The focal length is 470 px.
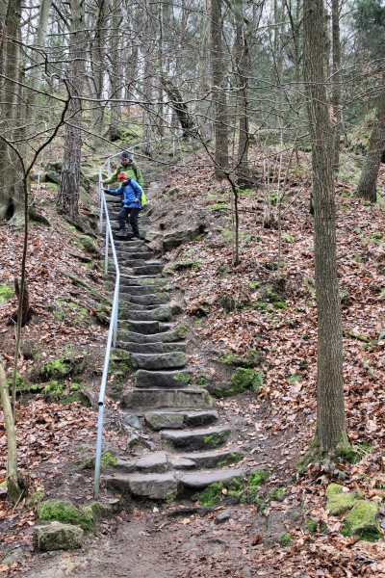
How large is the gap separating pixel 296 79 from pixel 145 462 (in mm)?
13474

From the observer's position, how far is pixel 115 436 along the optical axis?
20.9 ft

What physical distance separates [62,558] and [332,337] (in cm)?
344

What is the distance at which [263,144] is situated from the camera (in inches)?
483

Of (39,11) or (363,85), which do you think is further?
(39,11)

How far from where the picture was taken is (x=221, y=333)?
856 centimetres

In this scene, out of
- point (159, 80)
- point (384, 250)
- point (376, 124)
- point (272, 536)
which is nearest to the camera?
point (272, 536)

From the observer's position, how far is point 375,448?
4.98 metres

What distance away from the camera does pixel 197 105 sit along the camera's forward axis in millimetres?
7207

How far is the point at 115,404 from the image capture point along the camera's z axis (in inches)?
281

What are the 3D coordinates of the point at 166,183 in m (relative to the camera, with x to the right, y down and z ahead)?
(-0.94, -3.88, 17.25)

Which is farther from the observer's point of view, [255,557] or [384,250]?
[384,250]

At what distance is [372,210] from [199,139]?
8.36 metres

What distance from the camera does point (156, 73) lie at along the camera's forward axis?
516cm

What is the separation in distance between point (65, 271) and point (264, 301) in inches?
160

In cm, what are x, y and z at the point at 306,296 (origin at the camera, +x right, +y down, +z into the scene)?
(217, 14, 889)

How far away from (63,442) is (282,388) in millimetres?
3197

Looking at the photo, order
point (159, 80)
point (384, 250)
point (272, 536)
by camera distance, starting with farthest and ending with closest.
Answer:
point (384, 250) > point (159, 80) > point (272, 536)

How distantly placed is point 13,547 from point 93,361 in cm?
347

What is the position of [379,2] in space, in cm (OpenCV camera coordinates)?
(728, -1113, 1820)

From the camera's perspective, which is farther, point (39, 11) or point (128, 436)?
point (39, 11)

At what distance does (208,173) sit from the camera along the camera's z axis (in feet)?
52.6

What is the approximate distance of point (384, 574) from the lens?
11.2 ft
